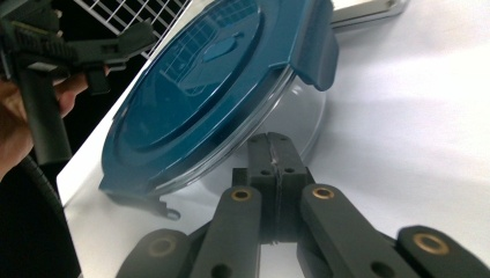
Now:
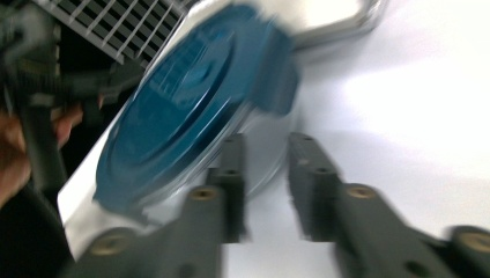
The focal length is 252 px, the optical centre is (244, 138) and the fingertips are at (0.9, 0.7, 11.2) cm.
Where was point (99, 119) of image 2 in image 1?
[106, 87]
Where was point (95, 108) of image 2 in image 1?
[101, 74]
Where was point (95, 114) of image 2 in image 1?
[101, 80]
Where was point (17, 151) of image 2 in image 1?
[18, 119]
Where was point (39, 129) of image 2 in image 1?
[41, 98]
